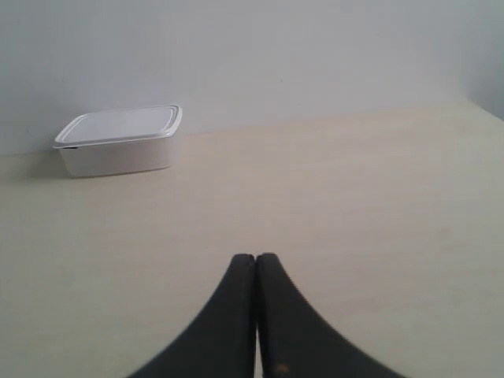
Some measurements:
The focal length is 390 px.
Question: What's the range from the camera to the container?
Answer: 597 millimeters.

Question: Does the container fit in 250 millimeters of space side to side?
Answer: Yes.

